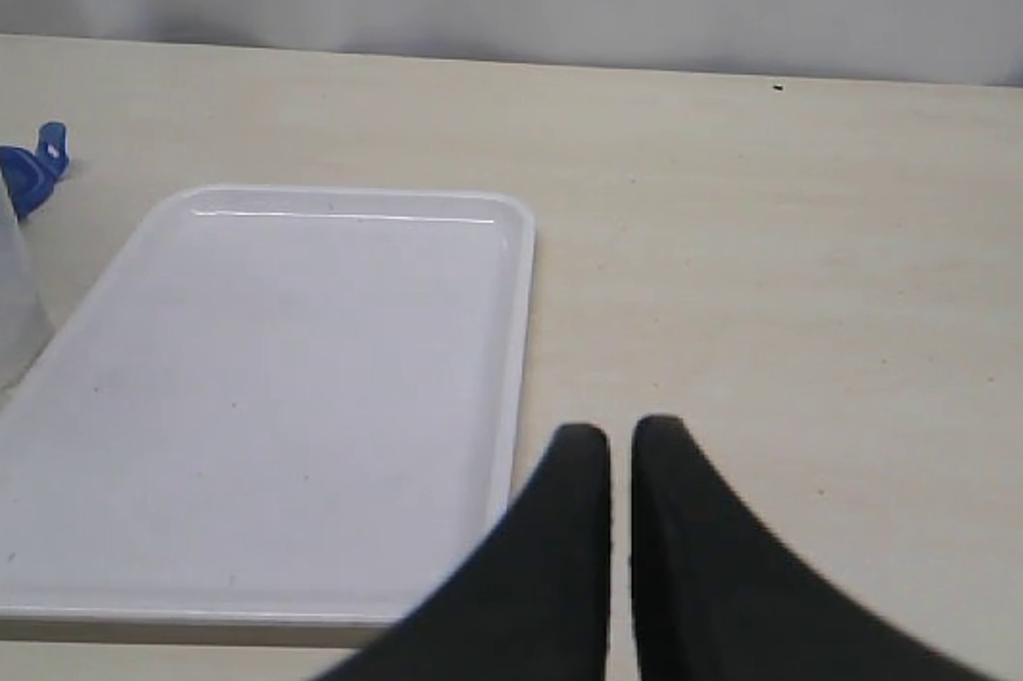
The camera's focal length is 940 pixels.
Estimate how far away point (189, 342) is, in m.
0.43
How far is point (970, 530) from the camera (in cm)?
35.3
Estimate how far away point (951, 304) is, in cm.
46.7
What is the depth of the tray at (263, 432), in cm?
38.7
